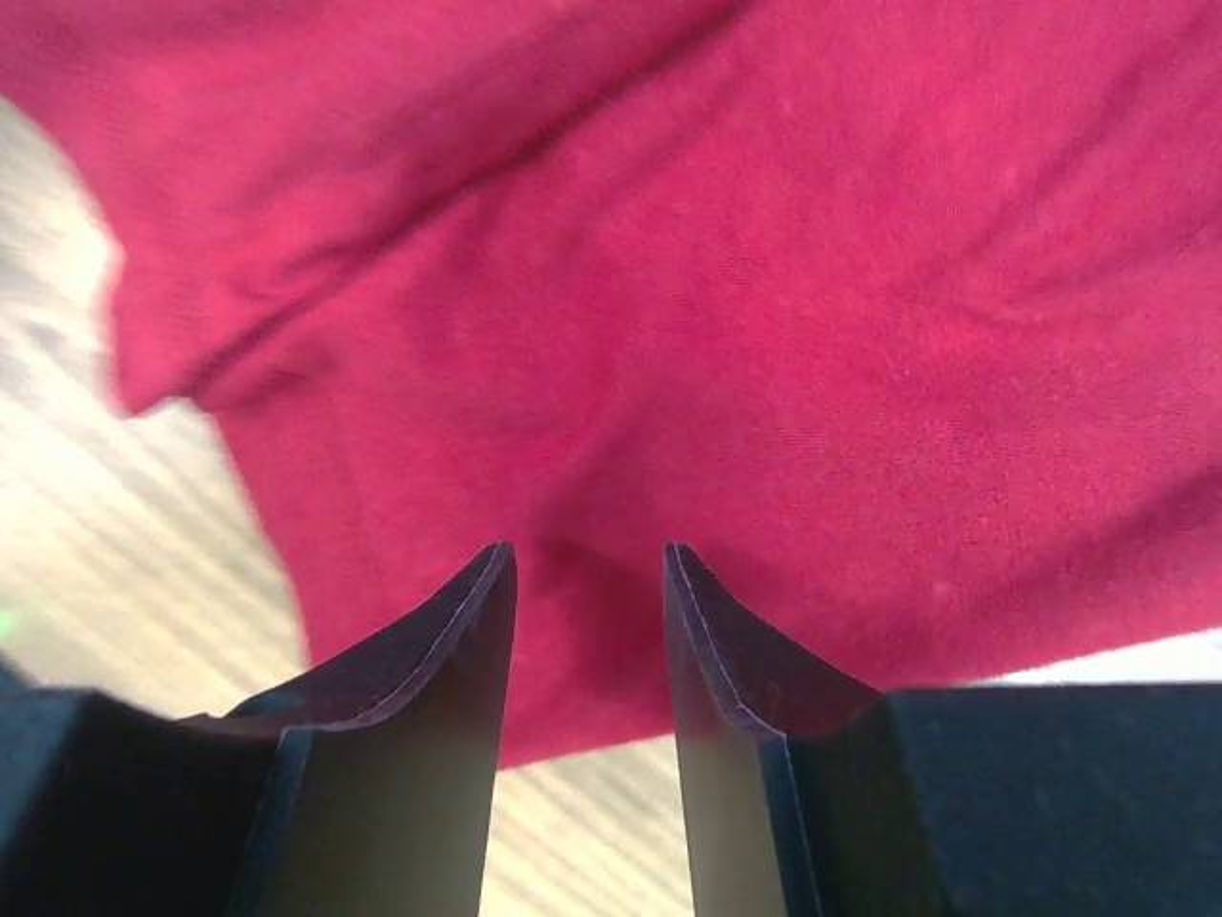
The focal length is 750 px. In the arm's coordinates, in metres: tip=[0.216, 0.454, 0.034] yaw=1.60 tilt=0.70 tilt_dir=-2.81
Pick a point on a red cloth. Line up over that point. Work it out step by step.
Red cloth: at (833, 295)
Spot straight below the gripper: (608, 535)
Error right in the picture ≈ 0.045 m
Error up in the picture ≈ 0.051 m
Picture right, in the arm's axes = (cos(yaw), sin(yaw)) = (cos(1.60), sin(1.60)) = (-0.029, 1.000)
Picture up, in the arm's axes = (-sin(yaw), cos(yaw)) = (-1.000, -0.029)
Move = error right × picture right + error up × picture up = 0.045 × (-0.029, 1.000) + 0.051 × (-1.000, -0.029) = (-0.052, 0.044) m
Target = tip + move = (0.216, 0.454) + (-0.052, 0.044) = (0.164, 0.498) m
Distance to move = √((-0.052)² + 0.044²) = 0.068 m
Already lined up (within 0.02 m)? 0.068 ≥ 0.02, so no
